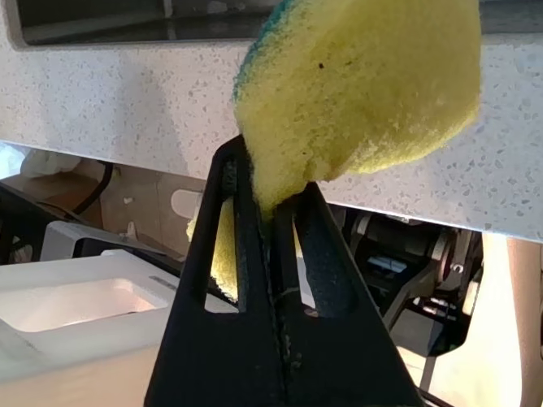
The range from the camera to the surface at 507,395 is 104.9 centimetres.
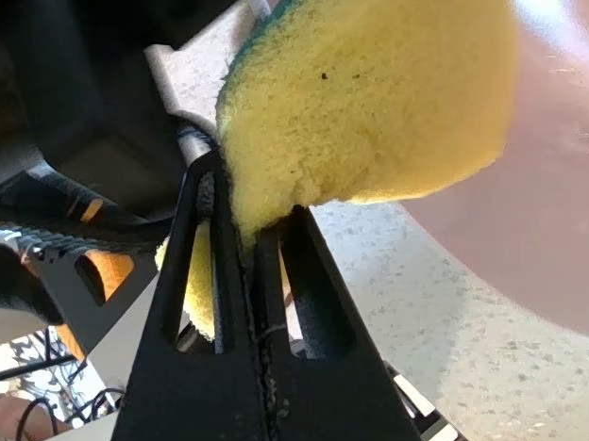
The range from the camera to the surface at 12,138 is 13.8 centimetres.
